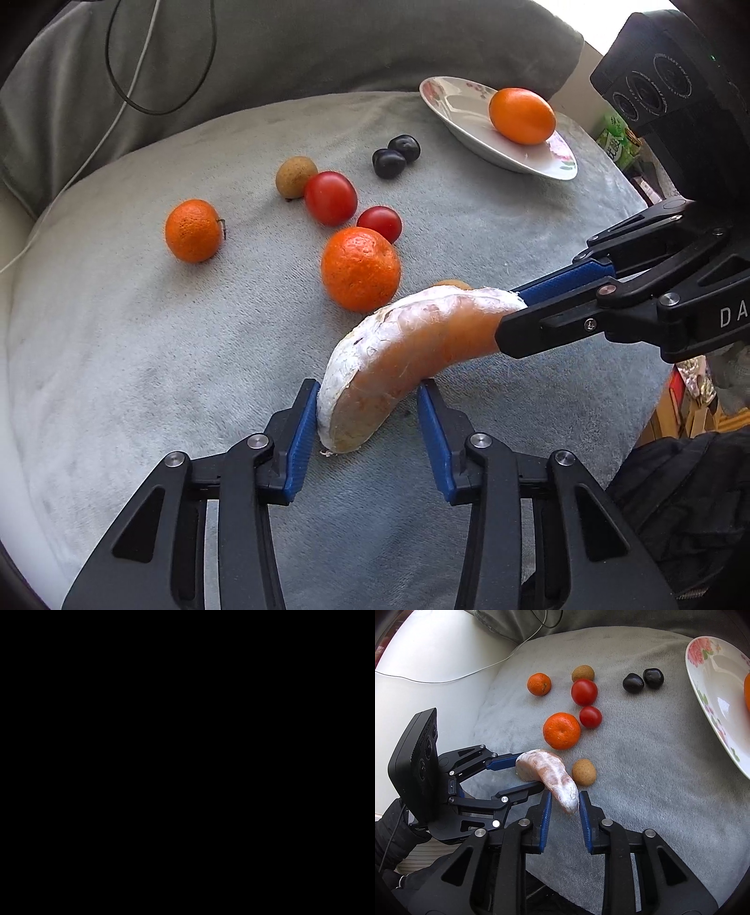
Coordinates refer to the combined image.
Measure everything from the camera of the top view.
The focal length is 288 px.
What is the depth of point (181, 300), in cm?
13.7
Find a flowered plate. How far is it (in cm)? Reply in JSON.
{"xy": [450, 101], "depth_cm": 24.1}
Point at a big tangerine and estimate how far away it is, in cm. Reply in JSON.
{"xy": [359, 269], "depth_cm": 12.3}
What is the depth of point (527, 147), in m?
0.243
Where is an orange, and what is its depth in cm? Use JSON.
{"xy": [522, 116], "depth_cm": 20.4}
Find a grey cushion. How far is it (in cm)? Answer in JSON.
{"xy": [141, 376], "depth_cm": 11.6}
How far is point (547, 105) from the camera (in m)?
0.200
